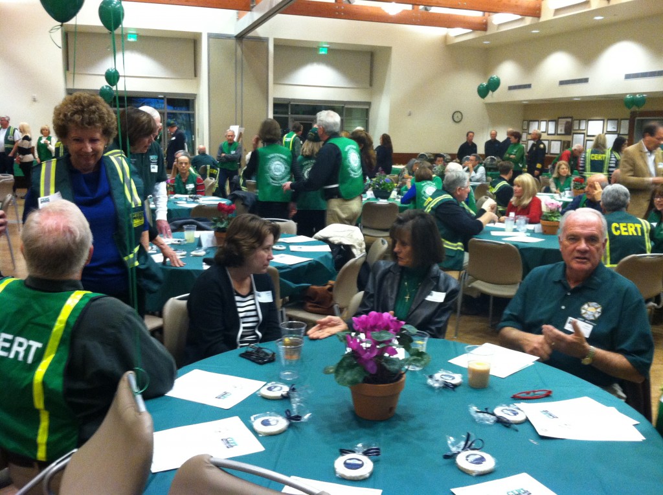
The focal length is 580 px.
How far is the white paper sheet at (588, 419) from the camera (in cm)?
175.2
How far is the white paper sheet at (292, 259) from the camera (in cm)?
401.2
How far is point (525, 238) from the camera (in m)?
5.223
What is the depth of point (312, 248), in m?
4.430
